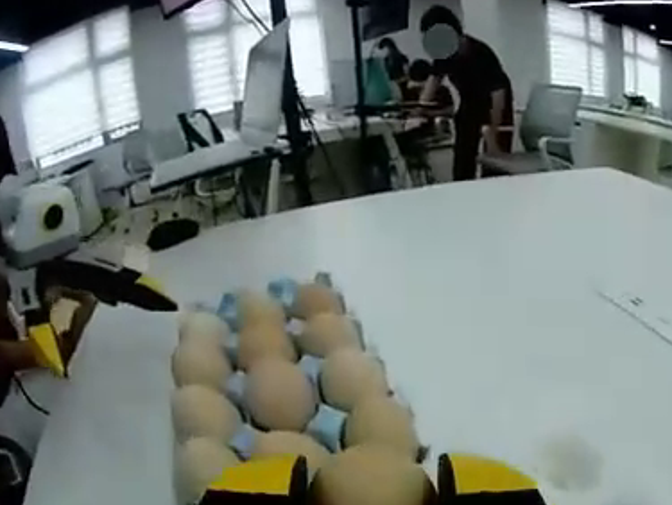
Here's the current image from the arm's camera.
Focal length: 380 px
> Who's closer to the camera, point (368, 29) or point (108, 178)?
Point (368, 29).
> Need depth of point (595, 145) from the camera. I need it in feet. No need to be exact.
8 ft.
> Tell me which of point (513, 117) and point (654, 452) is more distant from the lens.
Point (513, 117).
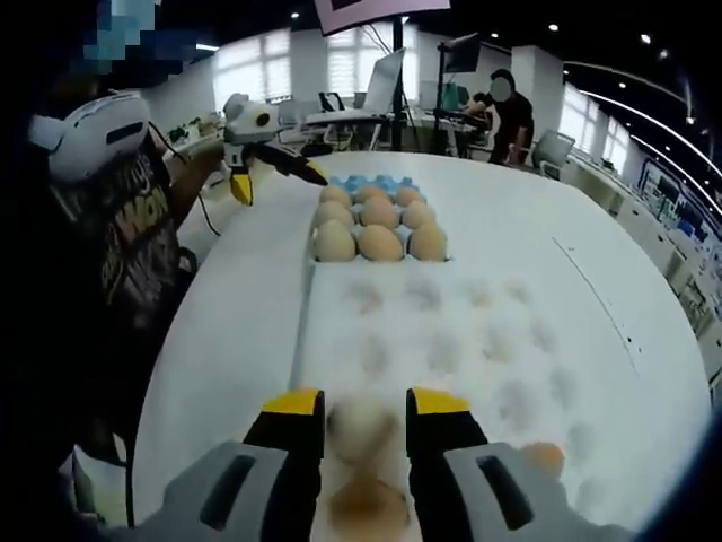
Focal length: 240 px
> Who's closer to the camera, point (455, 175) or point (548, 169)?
Point (455, 175).
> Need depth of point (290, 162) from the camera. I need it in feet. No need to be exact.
1 ft.
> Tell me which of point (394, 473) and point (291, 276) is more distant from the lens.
Point (291, 276).
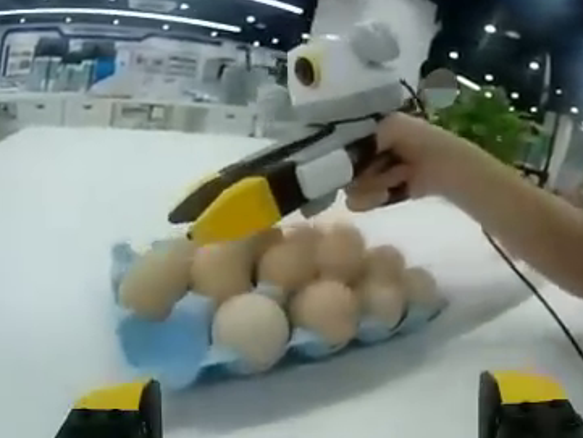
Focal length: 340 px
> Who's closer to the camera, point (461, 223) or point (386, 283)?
Point (386, 283).
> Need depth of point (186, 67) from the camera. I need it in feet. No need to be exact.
16 ft.
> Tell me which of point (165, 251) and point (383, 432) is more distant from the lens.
Point (165, 251).
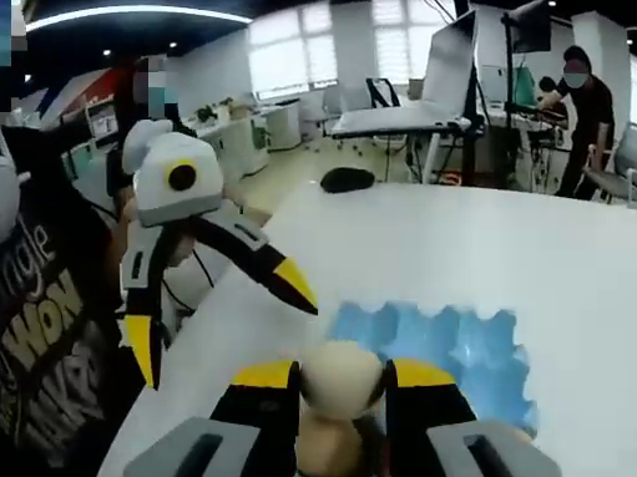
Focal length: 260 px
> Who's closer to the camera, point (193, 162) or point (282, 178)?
Point (193, 162).
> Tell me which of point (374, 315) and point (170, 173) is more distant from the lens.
Point (374, 315).
